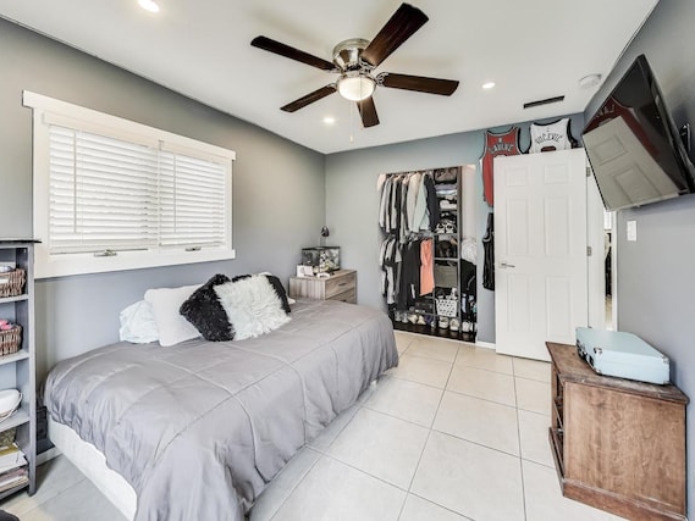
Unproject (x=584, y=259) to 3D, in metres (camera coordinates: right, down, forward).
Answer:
(2.30, -0.01, 2.86)

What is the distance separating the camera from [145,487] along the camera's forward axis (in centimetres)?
106

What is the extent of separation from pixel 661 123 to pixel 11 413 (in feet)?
10.9

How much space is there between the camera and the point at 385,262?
3975 millimetres

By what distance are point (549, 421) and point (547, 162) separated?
2.39m

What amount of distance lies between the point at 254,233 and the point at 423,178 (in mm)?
2188

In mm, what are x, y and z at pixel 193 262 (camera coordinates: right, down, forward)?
(-1374, 23, 2660)

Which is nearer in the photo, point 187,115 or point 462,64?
point 462,64

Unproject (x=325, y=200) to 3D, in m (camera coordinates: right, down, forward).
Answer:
(-0.33, -0.90, 4.45)

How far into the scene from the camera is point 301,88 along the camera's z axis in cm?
240

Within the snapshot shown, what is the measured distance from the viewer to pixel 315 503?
4.82 ft

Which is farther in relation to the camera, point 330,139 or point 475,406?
point 330,139

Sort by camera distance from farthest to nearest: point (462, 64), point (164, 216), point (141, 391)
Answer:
point (164, 216) > point (462, 64) > point (141, 391)

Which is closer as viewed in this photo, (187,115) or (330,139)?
(187,115)

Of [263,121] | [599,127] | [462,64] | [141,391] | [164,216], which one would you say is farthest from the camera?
[263,121]

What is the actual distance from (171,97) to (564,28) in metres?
2.81

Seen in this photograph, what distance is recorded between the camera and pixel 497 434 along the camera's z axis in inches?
76.8

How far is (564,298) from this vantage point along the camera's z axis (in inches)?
117

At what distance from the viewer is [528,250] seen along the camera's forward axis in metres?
3.11

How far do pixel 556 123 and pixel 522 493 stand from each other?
3.24 m

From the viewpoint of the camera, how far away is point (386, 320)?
8.78 feet

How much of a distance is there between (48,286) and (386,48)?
2.40 m

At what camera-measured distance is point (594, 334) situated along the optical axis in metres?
1.69
